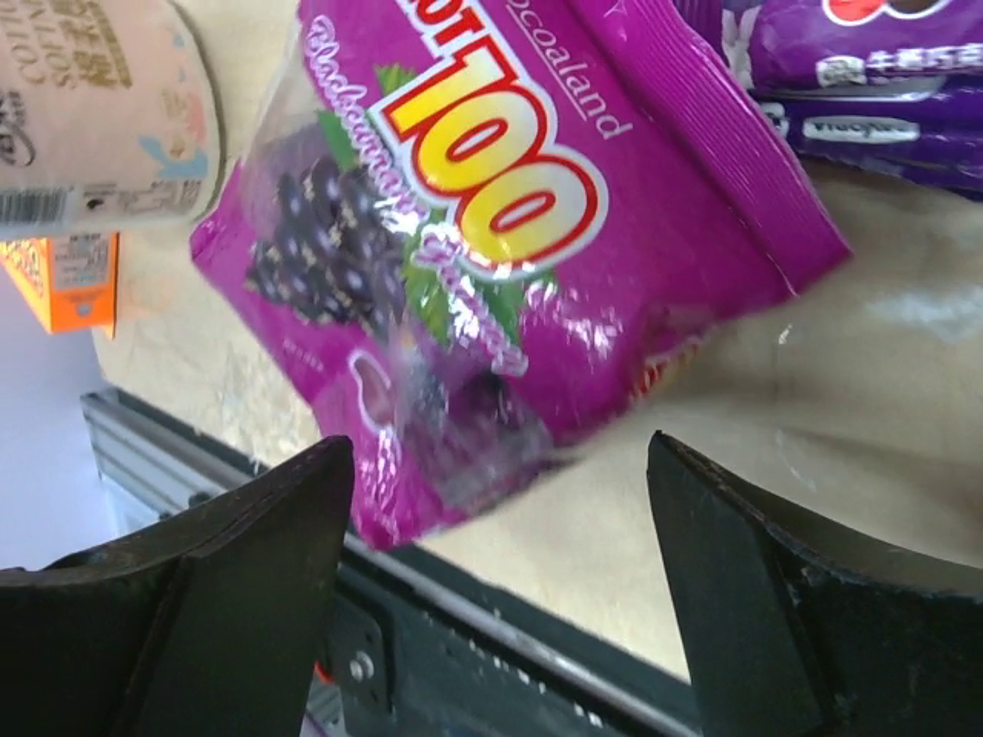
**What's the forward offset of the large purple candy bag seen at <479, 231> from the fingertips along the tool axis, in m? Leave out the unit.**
0.016

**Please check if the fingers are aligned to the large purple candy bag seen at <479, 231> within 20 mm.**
No

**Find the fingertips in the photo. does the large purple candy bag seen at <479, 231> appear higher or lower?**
Higher

